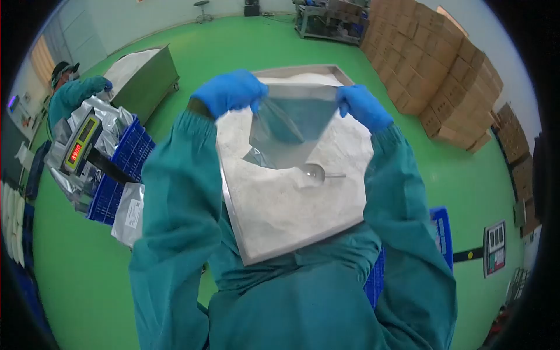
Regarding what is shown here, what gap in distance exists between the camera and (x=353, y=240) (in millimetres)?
507

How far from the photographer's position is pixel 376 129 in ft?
0.888

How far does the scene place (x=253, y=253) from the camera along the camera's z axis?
510mm

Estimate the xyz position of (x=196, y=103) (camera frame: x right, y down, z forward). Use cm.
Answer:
(-9.5, -9.4, 19.5)

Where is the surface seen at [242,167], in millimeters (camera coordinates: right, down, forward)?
(-106, -38, 612)

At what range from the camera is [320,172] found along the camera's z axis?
2.175 ft

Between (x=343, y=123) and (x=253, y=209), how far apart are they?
17.69 inches

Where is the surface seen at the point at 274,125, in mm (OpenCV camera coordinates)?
(3, -102, 333)

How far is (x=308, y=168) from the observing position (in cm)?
66.5

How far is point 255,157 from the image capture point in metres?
0.476

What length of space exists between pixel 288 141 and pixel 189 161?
21.9cm

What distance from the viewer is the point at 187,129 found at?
19.1 cm

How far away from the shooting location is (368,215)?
30.2cm

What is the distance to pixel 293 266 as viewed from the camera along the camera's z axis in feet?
1.619

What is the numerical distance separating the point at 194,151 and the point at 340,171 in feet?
1.879
